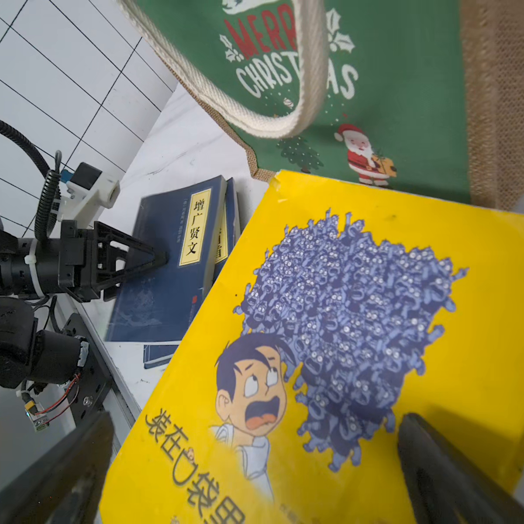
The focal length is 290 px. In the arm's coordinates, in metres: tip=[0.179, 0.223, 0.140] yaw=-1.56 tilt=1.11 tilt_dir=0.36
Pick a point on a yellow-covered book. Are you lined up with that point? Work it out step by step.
Yellow-covered book: pixel (384, 304)
Where the gripper would land if lowered vertically: (299, 433)
Offset right in the image ~ 0.041 m
Offset up in the image ~ 0.043 m
Image right, in the arm's axes = (cos(yaw), sin(yaw)) = (cos(-1.56), sin(-1.56)) = (0.011, -1.000)
Image up, in the arm's axes = (-sin(yaw), cos(yaw)) = (1.000, 0.011)
Move = offset right * image right + offset up * image up = 0.041 * (0.011, -1.000) + 0.043 * (1.000, 0.011) = (0.043, -0.041) m
Goal = tip + move = (0.179, 0.223) + (0.043, -0.041) = (0.222, 0.182) m
Distance to move = sqrt(0.043**2 + (-0.041)**2) = 0.059 m
Lined up (within 0.02 m)? 0.059 >= 0.02, so no
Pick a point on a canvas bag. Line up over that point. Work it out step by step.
Canvas bag: pixel (431, 99)
Where the gripper would land if lowered vertically: (299, 433)
Offset right in the image ~ 0.082 m
Offset up in the image ~ 0.129 m
Image right, in the arm's axes = (cos(yaw), sin(yaw)) = (cos(-1.56), sin(-1.56)) = (0.011, -1.000)
Image up, in the arm's axes = (-sin(yaw), cos(yaw)) = (1.000, 0.011)
Move = offset right * image right + offset up * image up = 0.082 * (0.011, -1.000) + 0.129 * (1.000, 0.011) = (0.130, -0.081) m
Goal = tip + move = (0.179, 0.223) + (0.130, -0.081) = (0.309, 0.142) m
Distance to move = sqrt(0.130**2 + (-0.081)**2) = 0.153 m
Already lined up (within 0.02 m)? 0.153 >= 0.02, so no
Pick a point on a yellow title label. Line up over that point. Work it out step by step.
Yellow title label: pixel (198, 208)
Where the gripper would land if lowered vertically: (299, 433)
Offset right in the image ~ -0.144 m
Offset up in the image ~ 0.219 m
Image right, in the arm's axes = (cos(yaw), sin(yaw)) = (cos(-1.56), sin(-1.56)) = (0.011, -1.000)
Image up, in the arm's axes = (-sin(yaw), cos(yaw)) = (1.000, 0.011)
Move = offset right * image right + offset up * image up = -0.144 * (0.011, -1.000) + 0.219 * (1.000, 0.011) = (0.217, 0.146) m
Goal = tip + move = (0.179, 0.223) + (0.217, 0.146) = (0.396, 0.369) m
Distance to move = sqrt(0.217**2 + 0.146**2) = 0.262 m
Already lined up (within 0.02 m)? 0.262 >= 0.02, so no
